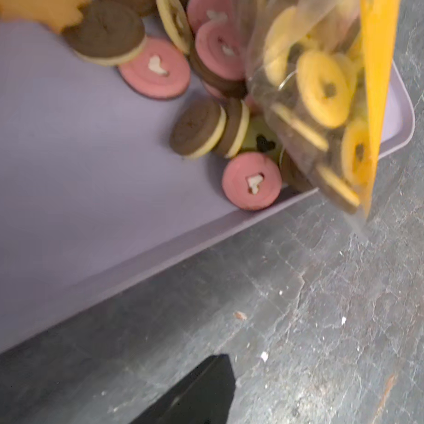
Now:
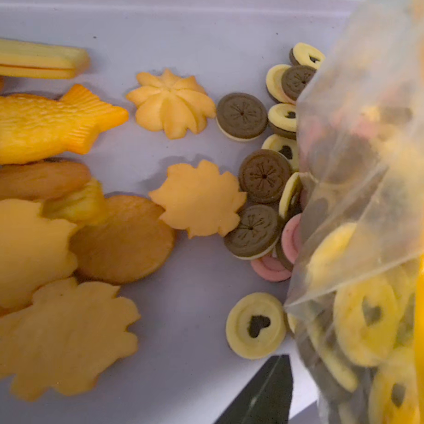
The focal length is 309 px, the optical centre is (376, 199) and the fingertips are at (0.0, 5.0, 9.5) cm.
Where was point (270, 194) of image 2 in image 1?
[136, 3]
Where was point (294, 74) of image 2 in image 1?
out of view
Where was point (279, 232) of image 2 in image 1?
[145, 42]
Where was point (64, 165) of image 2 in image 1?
out of view
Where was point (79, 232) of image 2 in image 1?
out of view
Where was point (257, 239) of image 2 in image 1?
[118, 40]
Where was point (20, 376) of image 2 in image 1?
out of view
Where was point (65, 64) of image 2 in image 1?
out of view
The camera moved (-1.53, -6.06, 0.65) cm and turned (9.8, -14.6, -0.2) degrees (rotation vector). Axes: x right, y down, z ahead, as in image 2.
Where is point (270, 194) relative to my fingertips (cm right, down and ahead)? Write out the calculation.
In image 1: (136, 3)
Lens distortion: small, but non-square pixels can throw off triangulation
Estimated depth ≈ 18.5 cm
Right of the camera = (x − centre x) × depth / focal length = (270 − 376) × 18.5 / 309 = -6.3 cm
Down from the camera = (y − centre y) × depth / focal length = (194 − 199) × 18.5 / 309 = -0.3 cm
From the fingertips = (right, down, depth) − fingertips = (-6.3, -0.3, 18.5) − (0.0, 5.0, 9.5) = (-6.3, -5.3, 9.0) cm
If I closed now, would that point be between the fingertips? no
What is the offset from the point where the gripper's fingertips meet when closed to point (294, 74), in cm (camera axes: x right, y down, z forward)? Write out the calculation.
In image 1: out of view, so can't triangulate
Estimated depth ≈ 22.1 cm
Right of the camera ≈ -5.8 cm
Down from the camera ≈ -8.3 cm
From the fingertips = (right, down, depth) − fingertips = (-5.8, -8.3, 22.1) − (0.0, 5.0, 9.5) = (-5.8, -13.3, 12.6) cm
If I closed now, would that point be between the fingertips? no
